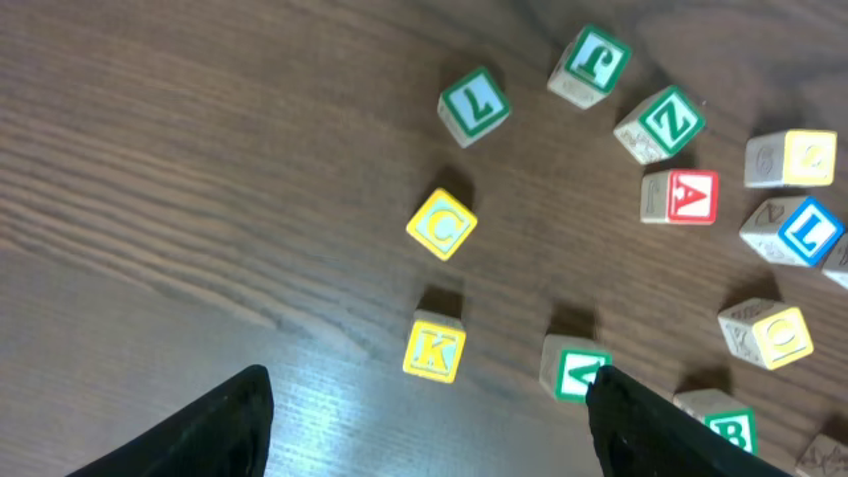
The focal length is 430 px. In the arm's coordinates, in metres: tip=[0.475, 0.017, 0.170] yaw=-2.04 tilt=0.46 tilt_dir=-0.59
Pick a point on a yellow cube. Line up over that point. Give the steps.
Yellow cube: pixel (443, 223)
Going straight down, the gripper lands at: (408, 293)
Offset right in the picture ≈ 0.019 m
Offset up in the picture ≈ 0.043 m
Picture right, in the arm's axes = (cos(yaw), sin(yaw)) = (cos(-2.04), sin(-2.04)) = (-0.452, -0.892)
Picture up, in the arm's axes = (-sin(yaw), cos(yaw)) = (0.892, -0.452)
Move = offset right × picture right + offset up × picture up = 0.019 × (-0.452, -0.892) + 0.043 × (0.892, -0.452) = (0.030, -0.036) m
New position = tip + move = (0.475, 0.017) + (0.030, -0.036) = (0.505, -0.019) m
Length of the move = √(0.030² + (-0.036)²) = 0.047 m
Already lined up (within 0.02 m)? 0.047 ≥ 0.02, so no
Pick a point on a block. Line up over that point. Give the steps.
Block: pixel (790, 157)
Going straight down, the gripper lands at: (408, 293)
Offset right in the picture ≈ 0.219 m
Offset up in the picture ≈ 0.083 m
Picture right, in the arm's axes = (cos(yaw), sin(yaw)) = (cos(-2.04), sin(-2.04)) = (-0.452, -0.892)
Picture up, in the arm's axes = (-sin(yaw), cos(yaw)) = (0.892, -0.452)
Move = offset right × picture right + offset up × picture up = 0.219 × (-0.452, -0.892) + 0.083 × (0.892, -0.452) = (-0.025, -0.233) m
New position = tip + move = (0.475, 0.017) + (-0.025, -0.233) = (0.450, -0.216) m
Length of the move = √((-0.025)² + (-0.233)²) = 0.234 m
Already lined up (within 0.02 m)? 0.234 ≥ 0.02, so no
